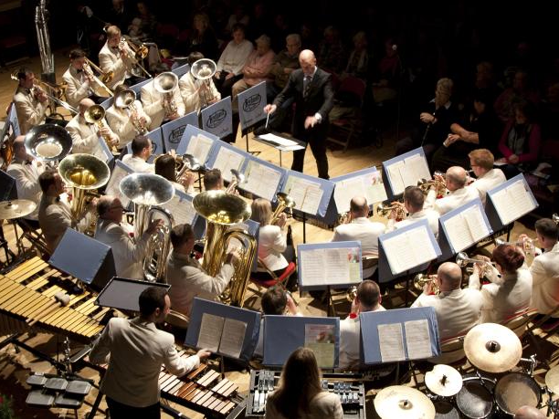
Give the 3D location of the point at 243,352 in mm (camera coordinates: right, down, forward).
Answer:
(-261, 1039, 5126)

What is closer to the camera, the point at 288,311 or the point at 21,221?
the point at 288,311

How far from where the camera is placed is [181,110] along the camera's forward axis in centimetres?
903

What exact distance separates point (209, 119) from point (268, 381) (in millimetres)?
4336

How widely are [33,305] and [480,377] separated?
3.54 metres

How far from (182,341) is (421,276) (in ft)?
6.80

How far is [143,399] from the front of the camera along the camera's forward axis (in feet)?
15.1

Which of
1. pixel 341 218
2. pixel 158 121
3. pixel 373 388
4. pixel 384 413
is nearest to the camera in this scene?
pixel 384 413

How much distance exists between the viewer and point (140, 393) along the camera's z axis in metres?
4.58

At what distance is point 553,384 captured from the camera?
4590 millimetres

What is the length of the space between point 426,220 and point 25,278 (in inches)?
137

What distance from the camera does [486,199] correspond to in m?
6.98

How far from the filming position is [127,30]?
39.6ft

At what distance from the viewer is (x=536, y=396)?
4996 mm

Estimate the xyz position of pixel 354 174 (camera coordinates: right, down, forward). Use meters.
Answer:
(0.75, -0.34, 7.01)

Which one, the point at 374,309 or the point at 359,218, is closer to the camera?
the point at 374,309

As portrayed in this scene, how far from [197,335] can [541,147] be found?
194 inches

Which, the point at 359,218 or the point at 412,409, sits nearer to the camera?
the point at 412,409

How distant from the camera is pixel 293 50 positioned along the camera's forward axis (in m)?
10.1

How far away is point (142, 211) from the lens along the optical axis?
6.13m

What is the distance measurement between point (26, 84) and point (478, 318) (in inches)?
242

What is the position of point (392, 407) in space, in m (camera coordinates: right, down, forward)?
(0.73, 1.28, 4.57)

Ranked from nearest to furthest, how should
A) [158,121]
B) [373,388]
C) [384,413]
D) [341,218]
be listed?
[384,413] < [373,388] < [341,218] < [158,121]
